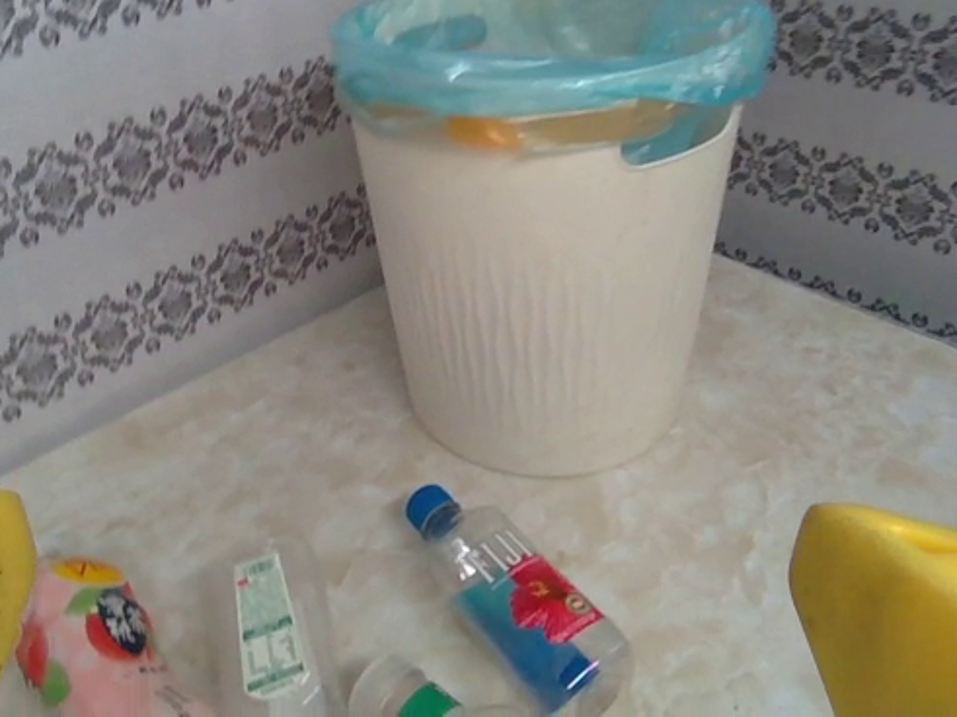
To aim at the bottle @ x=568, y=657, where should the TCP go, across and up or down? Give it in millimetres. right by 78 millimeters; down by 272 millimeters
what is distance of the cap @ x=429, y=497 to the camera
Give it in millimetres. 490 millimeters
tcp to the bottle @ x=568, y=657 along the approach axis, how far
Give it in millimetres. 183 millimeters
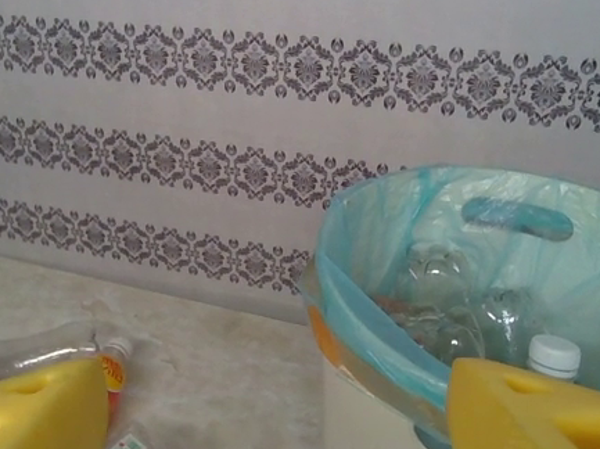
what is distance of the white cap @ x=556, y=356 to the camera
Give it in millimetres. 367 millimeters
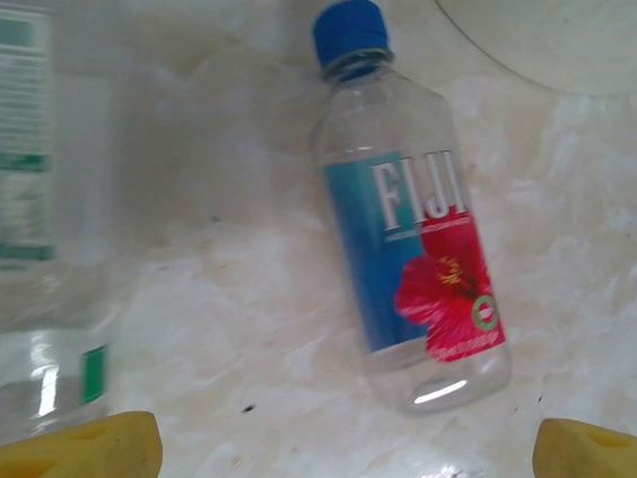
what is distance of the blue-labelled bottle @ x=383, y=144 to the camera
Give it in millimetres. 165 millimeters
